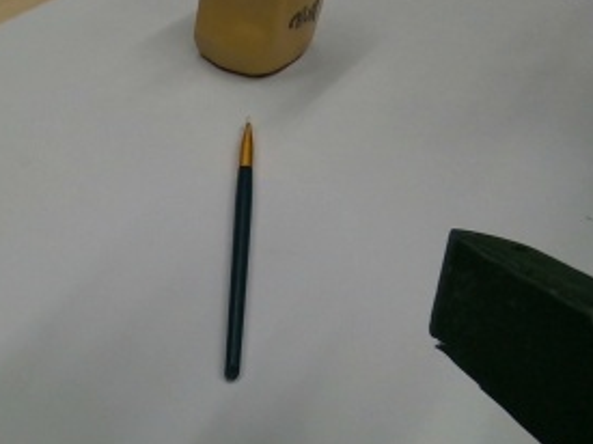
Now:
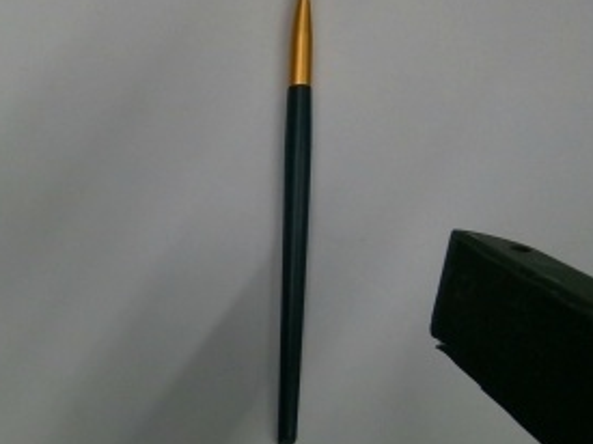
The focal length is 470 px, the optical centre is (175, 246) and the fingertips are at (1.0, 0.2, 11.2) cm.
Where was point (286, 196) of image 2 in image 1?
[235, 224]
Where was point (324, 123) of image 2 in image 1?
[263, 190]
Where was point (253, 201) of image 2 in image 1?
[212, 230]
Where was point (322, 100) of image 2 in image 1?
[262, 178]
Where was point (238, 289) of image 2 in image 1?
[198, 279]
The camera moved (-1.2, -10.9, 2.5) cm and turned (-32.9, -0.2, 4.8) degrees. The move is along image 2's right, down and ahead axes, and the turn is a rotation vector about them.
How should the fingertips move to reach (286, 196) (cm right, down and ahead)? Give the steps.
Same point in image 1: (235, 224)
Lens distortion: small
With the camera's turn undone = (235, 224) rotated by (32.9, 0.2, -4.8) degrees = (235, -97)
Disparity in y = -97 - 196 = -293 px
Pixels from centre = -97 - 246 = -343 px
Depth = (focal length × move down - pixels from centre × move ahead) / disparity = (470 × (-10.9) - (-343) × 2.5) / (-293) = (-5123 - (-857.5)) / (-293) = -4265.5 / (-293) = 14.6 cm
Right of the camera = (x - centre x) × depth / focal length = (286 - 175) × 14.6 / 470 = 3.4 cm
Down from the camera = (y - centre y) × depth / focal length = (196 - 246) × 14.6 / 470 = -1.6 cm
From the fingertips = (right, down, depth) - fingertips = (3.4, -1.6, 14.6) - (1.0, 0.2, 11.2) = (2.4, -1.8, 3.4) cm
Is that point where the fingertips would close? no
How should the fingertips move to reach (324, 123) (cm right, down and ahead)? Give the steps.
Same point in image 1: (263, 190)
Lens distortion: small
With the camera's turn undone = (263, 190) rotated by (32.9, 0.2, -4.8) degrees = (271, -155)
Disparity in y = -155 - 123 = -278 px
Pixels from centre = -155 - 246 = -401 px
Depth = (focal length × move down - pixels from centre × move ahead) / disparity = (470 × (-10.9) - (-401) × 2.5) / (-278) = (-5123 - (-1002.5)) / (-278) = -4120.5 / (-278) = 14.8 cm
Right of the camera = (x - centre x) × depth / focal length = (324 - 175) × 14.8 / 470 = 4.7 cm
Down from the camera = (y - centre y) × depth / focal length = (123 - 246) × 14.8 / 470 = -3.9 cm
From the fingertips = (right, down, depth) - fingertips = (4.7, -3.9, 14.8) - (1.0, 0.2, 11.2) = (3.7, -4.1, 3.6) cm
Is that point where the fingertips would close? no
